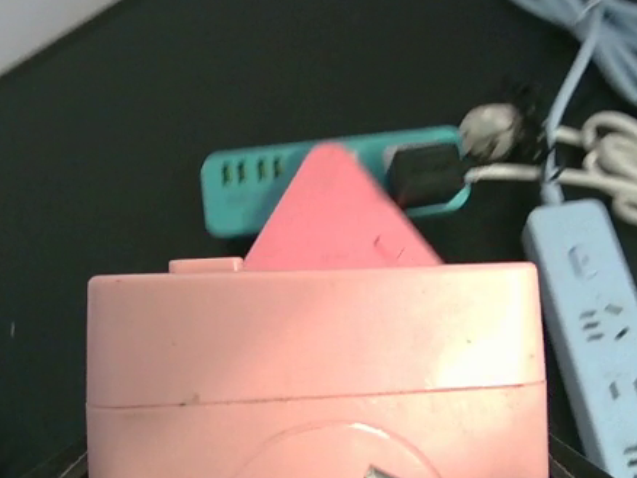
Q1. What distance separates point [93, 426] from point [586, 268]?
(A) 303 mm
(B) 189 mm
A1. (A)

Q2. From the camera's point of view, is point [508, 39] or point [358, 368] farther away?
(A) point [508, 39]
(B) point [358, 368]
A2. (A)

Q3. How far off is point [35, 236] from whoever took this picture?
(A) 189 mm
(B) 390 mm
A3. (B)

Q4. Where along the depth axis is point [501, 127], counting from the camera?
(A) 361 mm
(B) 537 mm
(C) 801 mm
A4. (A)

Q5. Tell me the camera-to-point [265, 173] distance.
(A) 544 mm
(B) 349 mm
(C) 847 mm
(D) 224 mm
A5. (B)

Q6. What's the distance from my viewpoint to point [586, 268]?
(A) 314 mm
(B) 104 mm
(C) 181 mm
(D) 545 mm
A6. (A)

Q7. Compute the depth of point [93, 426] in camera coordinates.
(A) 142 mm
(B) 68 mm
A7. (B)

